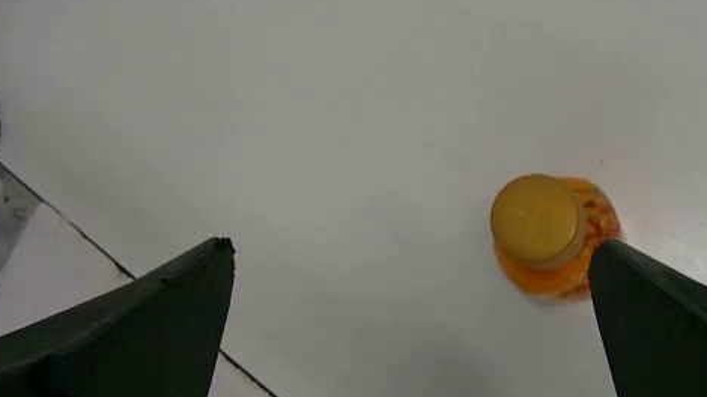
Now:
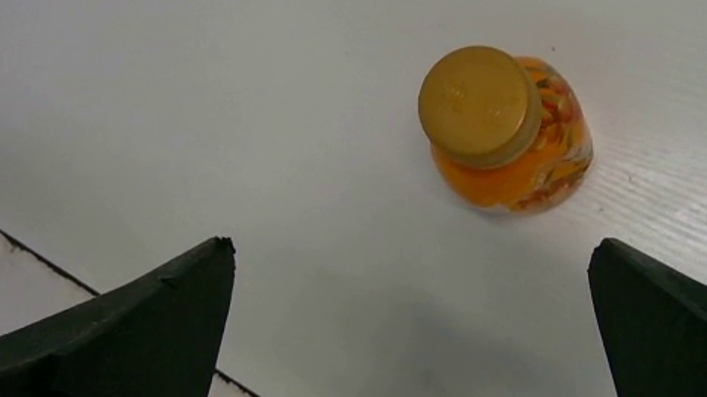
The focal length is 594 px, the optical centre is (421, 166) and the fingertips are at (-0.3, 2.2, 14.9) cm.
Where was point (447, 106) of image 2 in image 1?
[513, 220]
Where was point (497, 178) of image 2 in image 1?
[547, 276]
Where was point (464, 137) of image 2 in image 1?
[524, 245]
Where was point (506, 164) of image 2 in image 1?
[556, 267]
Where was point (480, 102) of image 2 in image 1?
[539, 221]
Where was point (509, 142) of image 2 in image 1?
[560, 252]
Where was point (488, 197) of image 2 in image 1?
[537, 288]
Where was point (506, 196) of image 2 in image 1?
[552, 288]
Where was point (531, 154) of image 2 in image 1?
[576, 260]
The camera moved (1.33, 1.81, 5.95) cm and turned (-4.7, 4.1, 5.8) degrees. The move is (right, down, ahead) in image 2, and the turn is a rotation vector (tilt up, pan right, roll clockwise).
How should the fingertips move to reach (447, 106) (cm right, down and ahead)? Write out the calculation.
Same point in image 1: (513, 220)
Lens distortion: small
Corrected for the turn = (513, 220) rotated by (4.7, -4.1, -5.8) degrees = (472, 164)
Disparity in y = 164 − 106 = 58 px
Pixels from centre = 164 − 166 = -2 px
Depth = (focal length × move down − pixels from centre × move ahead) ÷ disparity = (594 × 1.81 − (-2) × 5.95) ÷ 58 = (1075.14 − (-11.9)) ÷ 58 = 1087.04 ÷ 58 = 18.7 cm
Right of the camera = (x − centre x) × depth ÷ focal length = (447 − 421) × 18.7 ÷ 594 = 0.8 cm
Down from the camera = (y − centre y) × depth ÷ focal length = (106 − 166) × 18.7 ÷ 594 = -1.9 cm
From the fingertips = (right, down, depth) − fingertips = (0.8, -1.9, 18.7) − (-0.3, 2.2, 14.9) = (1.1, -4.1, 3.8) cm
Would closing now pinch that exact spot? no
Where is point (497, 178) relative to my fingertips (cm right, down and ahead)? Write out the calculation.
Same point in image 1: (547, 276)
Lens distortion: small
Corrected for the turn = (547, 276) rotated by (4.7, -4.1, -5.8) degrees = (510, 214)
Disparity in y = 214 − 178 = 36 px
Pixels from centre = 214 − 166 = 48 px
Depth = (focal length × move down − pixels from centre × move ahead) ÷ disparity = (594 × 1.81 − 48 × 5.95) ÷ 36 = (1075.14 − 285.6) ÷ 36 = 789.54 ÷ 36 = 21.9 cm
Right of the camera = (x − centre x) × depth ÷ focal length = (497 − 421) × 21.9 ÷ 594 = 2.8 cm
Down from the camera = (y − centre y) × depth ÷ focal length = (178 − 166) × 21.9 ÷ 594 = 0.4 cm
From the fingertips = (right, down, depth) − fingertips = (2.8, 0.4, 21.9) − (-0.3, 2.2, 14.9) = (3.1, -1.8, 7.0) cm
Would closing now pinch that exact spot? no
